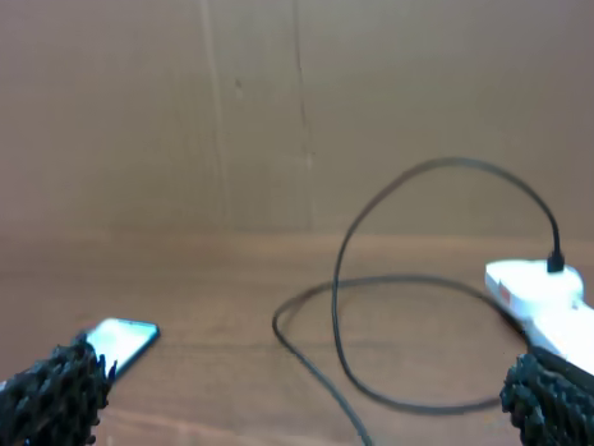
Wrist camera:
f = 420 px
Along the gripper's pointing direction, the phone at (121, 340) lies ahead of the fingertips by 262mm.
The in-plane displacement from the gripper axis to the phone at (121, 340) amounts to 204mm left and 226mm down.
